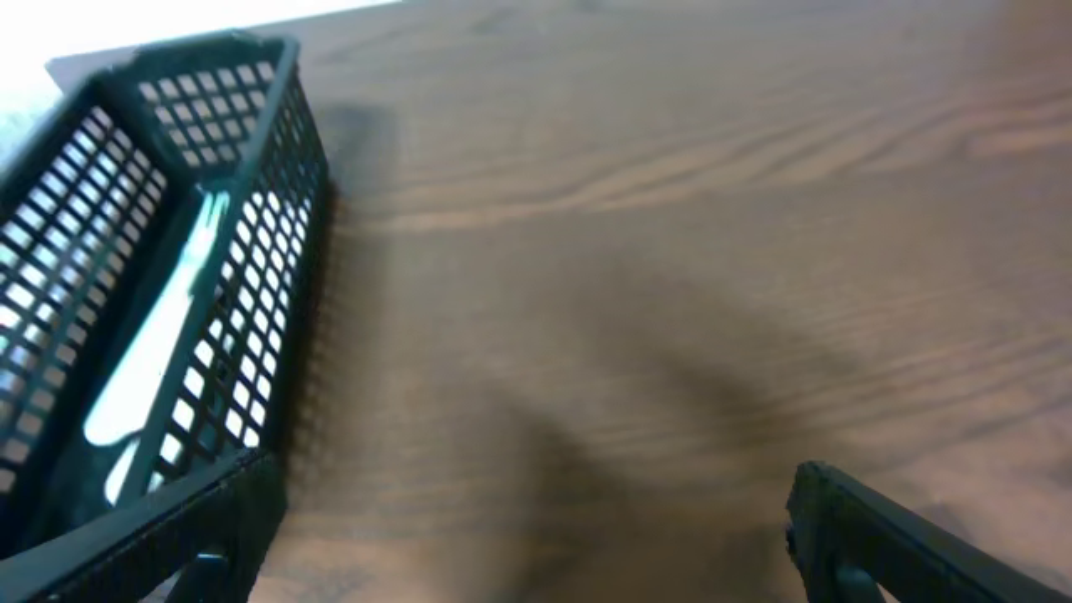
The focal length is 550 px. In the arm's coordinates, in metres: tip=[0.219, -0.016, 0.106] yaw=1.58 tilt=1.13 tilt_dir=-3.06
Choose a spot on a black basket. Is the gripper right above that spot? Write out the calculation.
Black basket: pixel (185, 126)
Where the gripper would land: below the picture
Gap right in the picture ≈ -0.231 m
Gap up in the picture ≈ 0.263 m
Picture right, in the arm's axes = (cos(yaw), sin(yaw)) = (cos(1.58), sin(1.58)) = (-0.009, 1.000)
Picture up, in the arm's axes = (-sin(yaw), cos(yaw)) = (-1.000, -0.009)
Move = gap right × picture right + gap up × picture up = -0.231 × (-0.009, 1.000) + 0.263 × (-1.000, -0.009) = (-0.261, -0.233) m
New position = tip + move = (0.219, -0.016) + (-0.261, -0.233) = (-0.042, -0.249) m
Distance to move = √((-0.261)² + (-0.233)²) = 0.350 m
Lined up (within 0.02 m)? 0.350 ≥ 0.02, so no
